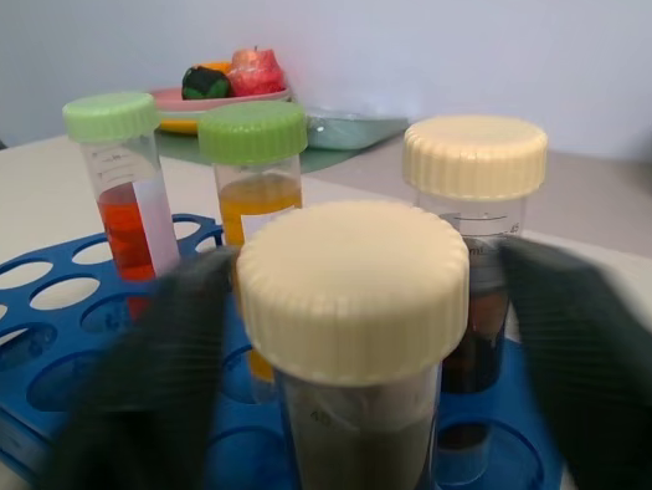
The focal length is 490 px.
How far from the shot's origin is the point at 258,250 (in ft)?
0.28

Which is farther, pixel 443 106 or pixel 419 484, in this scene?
pixel 443 106

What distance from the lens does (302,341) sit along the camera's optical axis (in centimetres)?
7.2

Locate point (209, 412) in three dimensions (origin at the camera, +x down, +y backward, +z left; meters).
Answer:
(0.024, -0.069, 0.016)

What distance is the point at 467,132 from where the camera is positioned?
12.1 centimetres

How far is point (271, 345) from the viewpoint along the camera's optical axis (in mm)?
76

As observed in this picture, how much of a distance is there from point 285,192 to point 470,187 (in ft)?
0.23

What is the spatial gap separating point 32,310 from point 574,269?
0.19 m

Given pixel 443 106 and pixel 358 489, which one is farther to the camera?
pixel 443 106

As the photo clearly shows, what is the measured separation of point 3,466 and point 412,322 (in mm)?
182

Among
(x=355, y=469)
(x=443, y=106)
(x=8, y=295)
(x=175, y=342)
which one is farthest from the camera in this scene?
(x=443, y=106)

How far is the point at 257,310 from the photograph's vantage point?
0.250 feet

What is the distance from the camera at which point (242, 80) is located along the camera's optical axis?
63.8 cm

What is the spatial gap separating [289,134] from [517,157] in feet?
0.23

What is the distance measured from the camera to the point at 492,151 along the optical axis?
11.1 centimetres

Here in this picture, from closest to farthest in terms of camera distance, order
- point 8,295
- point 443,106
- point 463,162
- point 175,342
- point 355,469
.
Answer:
point 175,342 → point 355,469 → point 463,162 → point 8,295 → point 443,106

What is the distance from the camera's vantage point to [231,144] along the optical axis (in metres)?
0.15

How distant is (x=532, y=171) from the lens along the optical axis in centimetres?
11.7

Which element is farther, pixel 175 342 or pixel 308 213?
pixel 308 213

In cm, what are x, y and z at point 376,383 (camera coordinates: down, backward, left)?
(2.1, -7.4, -0.8)

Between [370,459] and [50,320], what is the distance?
0.15 metres

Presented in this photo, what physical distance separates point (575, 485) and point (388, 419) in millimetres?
29

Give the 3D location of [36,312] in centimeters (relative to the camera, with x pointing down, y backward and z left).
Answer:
(2.6, -18.7, 11.3)
